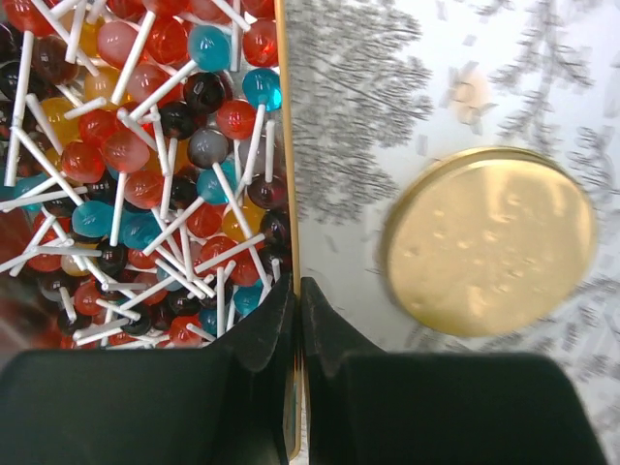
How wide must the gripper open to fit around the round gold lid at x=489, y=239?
0.084 meters.
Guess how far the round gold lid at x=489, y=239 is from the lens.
0.153 meters.
